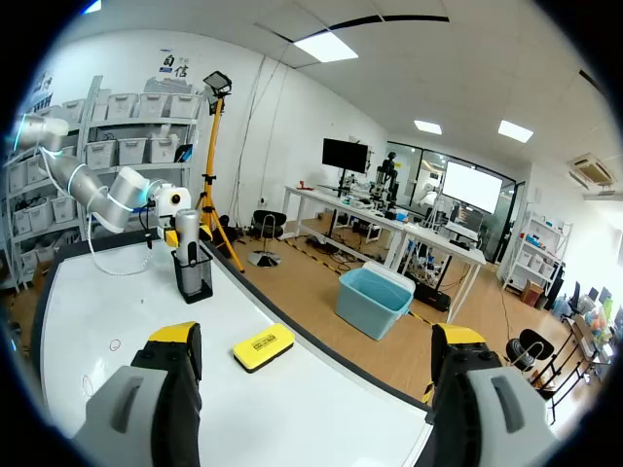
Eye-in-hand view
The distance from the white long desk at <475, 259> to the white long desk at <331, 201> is 1.527 m.
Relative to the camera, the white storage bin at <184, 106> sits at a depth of 1.256 m.
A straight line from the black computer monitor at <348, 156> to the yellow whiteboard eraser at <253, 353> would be 2.441 m long.
